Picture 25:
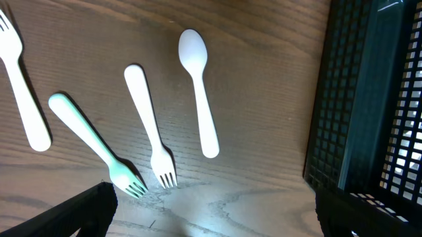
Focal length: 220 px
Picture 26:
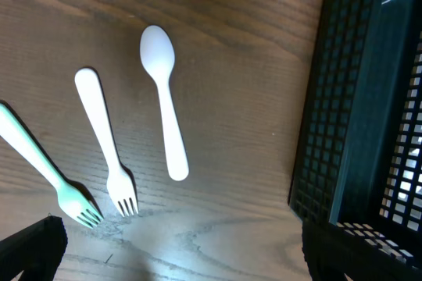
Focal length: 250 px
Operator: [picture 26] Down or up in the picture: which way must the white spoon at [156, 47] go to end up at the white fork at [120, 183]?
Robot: down
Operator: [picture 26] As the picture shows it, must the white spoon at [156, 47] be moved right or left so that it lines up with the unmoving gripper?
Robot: right
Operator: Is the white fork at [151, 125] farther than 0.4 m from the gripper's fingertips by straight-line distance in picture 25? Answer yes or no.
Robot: no
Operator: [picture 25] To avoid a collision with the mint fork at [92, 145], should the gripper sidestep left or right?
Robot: right
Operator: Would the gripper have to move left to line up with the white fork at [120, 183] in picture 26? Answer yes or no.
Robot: yes
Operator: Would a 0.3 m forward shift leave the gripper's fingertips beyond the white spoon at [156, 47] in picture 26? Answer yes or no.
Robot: yes
